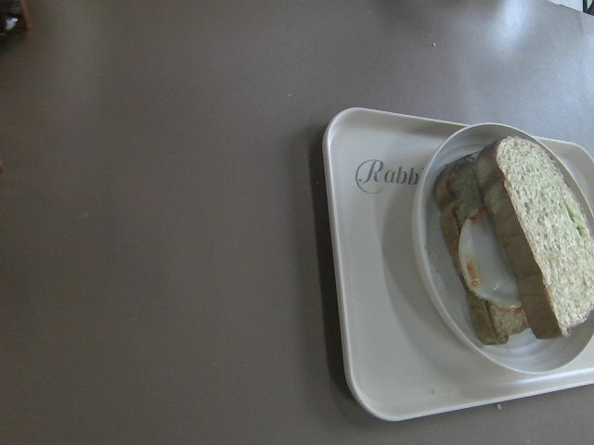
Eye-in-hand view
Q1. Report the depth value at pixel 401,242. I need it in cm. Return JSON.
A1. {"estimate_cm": 32.4}

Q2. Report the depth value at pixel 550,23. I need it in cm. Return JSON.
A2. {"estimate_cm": 47.7}

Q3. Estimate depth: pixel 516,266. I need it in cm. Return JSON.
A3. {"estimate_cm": 29.8}

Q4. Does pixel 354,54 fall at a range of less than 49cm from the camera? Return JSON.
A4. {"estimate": true}

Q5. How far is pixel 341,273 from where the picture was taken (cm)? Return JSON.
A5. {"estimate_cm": 28.4}

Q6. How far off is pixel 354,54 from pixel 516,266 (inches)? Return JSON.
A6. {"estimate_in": 8.0}

